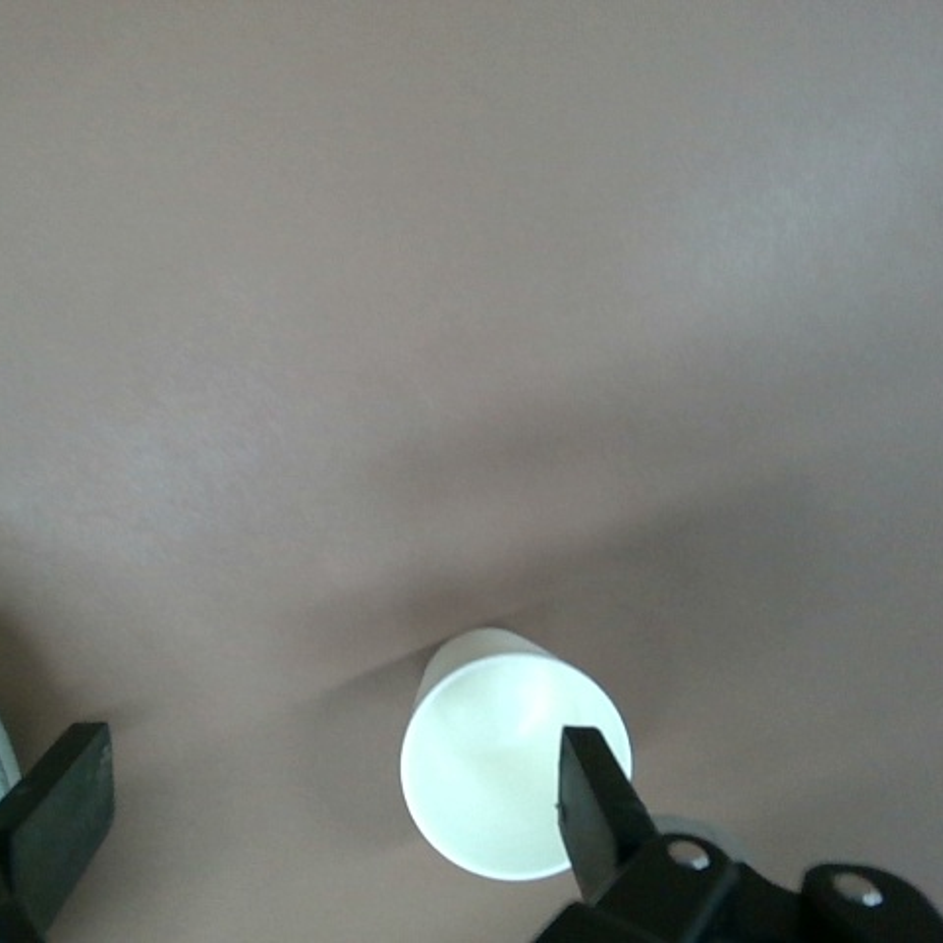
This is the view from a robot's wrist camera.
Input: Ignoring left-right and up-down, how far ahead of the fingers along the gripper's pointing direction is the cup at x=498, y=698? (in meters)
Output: 0.166 m
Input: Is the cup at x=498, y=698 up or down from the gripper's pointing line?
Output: down
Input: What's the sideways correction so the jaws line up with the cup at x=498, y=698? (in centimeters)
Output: 6.0 cm right
